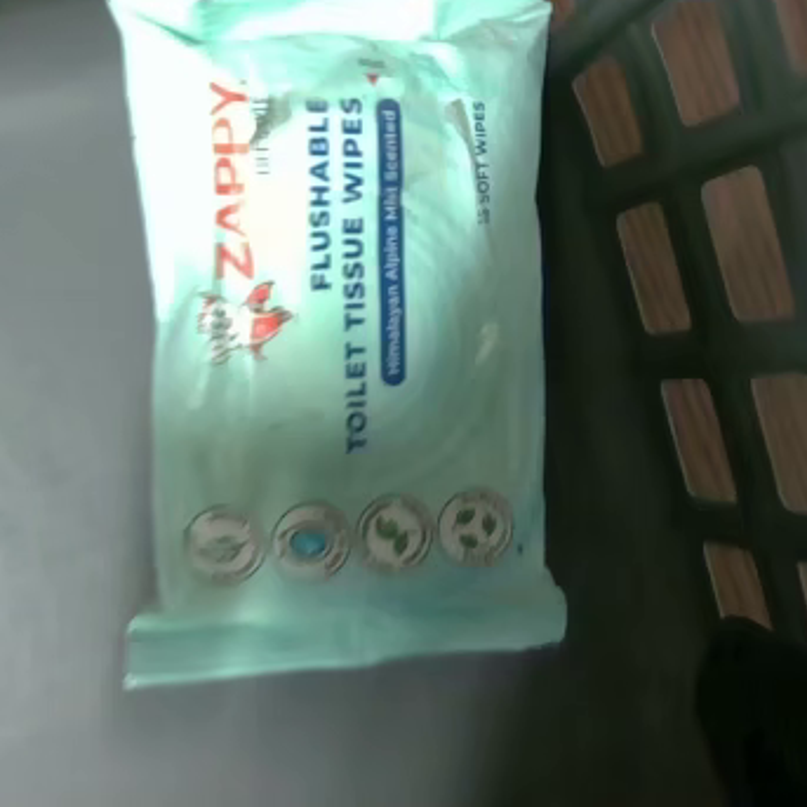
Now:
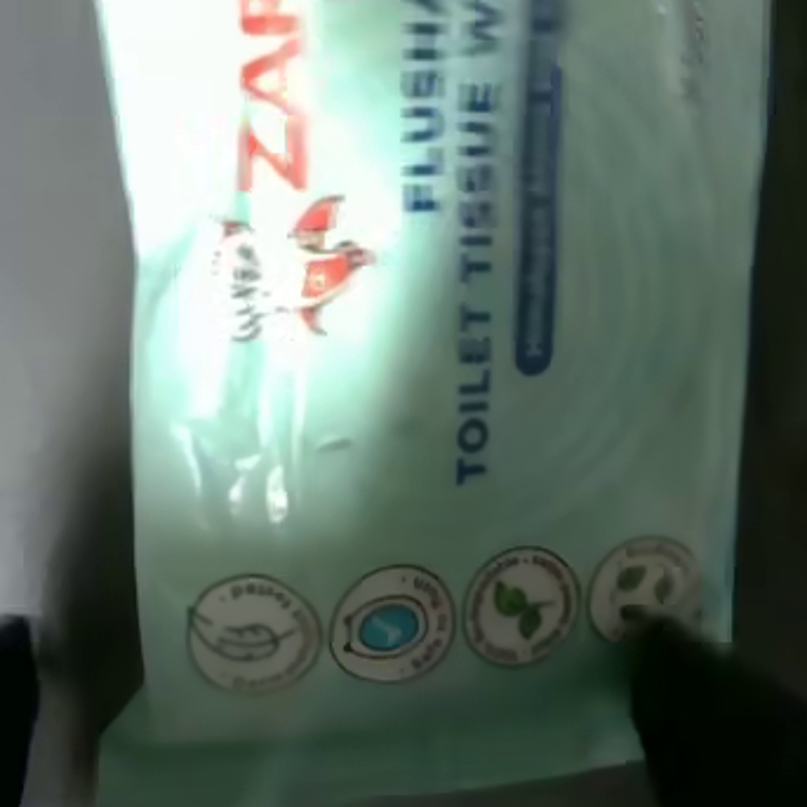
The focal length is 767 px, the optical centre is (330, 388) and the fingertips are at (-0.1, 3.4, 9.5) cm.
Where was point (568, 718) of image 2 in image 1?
[431, 611]
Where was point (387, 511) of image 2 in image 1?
[304, 468]
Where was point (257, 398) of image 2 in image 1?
[225, 398]
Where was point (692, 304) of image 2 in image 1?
[499, 345]
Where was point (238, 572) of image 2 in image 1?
[214, 505]
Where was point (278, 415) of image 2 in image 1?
[238, 408]
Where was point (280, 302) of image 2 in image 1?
[239, 341]
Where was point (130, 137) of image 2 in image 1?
[154, 249]
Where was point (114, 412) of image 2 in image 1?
[143, 423]
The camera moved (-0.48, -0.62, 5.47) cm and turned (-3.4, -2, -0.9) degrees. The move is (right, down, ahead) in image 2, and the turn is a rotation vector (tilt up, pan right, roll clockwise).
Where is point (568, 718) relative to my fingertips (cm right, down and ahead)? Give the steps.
Same point in image 1: (431, 611)
Lens distortion: small
Corrected for the turn = (431, 611) rotated by (3.4, 2, 0.9) degrees = (453, 565)
Shift in y = 565 - 718 = -153 px
Pixels from centre = 565 - 388 = 177 px
Depth = (focal length × move down - pixels from centre × move ahead) / shift = (767 × (-0.62) - 177 × 5.47) / (-153) = (-475.54 - 968.19) / (-153) = -1443.73 / (-153) = 9.4 cm
Right of the camera = (x - centre x) × depth / focal length = (568 - 330) × 9.4 / 767 = 2.9 cm
Down from the camera = (y - centre y) × depth / focal length = (718 - 388) × 9.4 / 767 = 4.0 cm
Offset = (right, down, depth) - fingertips = (2.9, 4.0, 9.4) - (-0.1, 3.4, 9.5) = (3.0, 0.6, -0.1) cm
If I closed now, would that point be between the fingertips? maybe
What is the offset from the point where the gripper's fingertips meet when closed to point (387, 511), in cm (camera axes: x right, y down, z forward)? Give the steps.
Same point in image 1: (304, 468)
Lens distortion: small
Corrected for the turn = (304, 468) rotated by (3.4, 2, 0.9) degrees = (330, 422)
Shift in y = 422 - 511 = -89 px
Pixels from centre = 422 - 388 = 34 px
Depth = (focal length × move down - pixels from centre × move ahead) / shift = (767 × (-0.62) - 34 × 5.47) / (-89) = (-475.54 - 185.98) / (-89) = -661.52 / (-89) = 7.4 cm
Right of the camera = (x - centre x) × depth / focal length = (387 - 330) × 7.4 / 767 = 0.5 cm
Down from the camera = (y - centre y) × depth / focal length = (511 - 388) × 7.4 / 767 = 1.2 cm
Offset = (right, down, depth) - fingertips = (0.5, 1.2, 7.4) - (-0.1, 3.4, 9.5) = (0.6, -2.2, -2.1) cm
If I closed now, would that point be between the fingertips? no
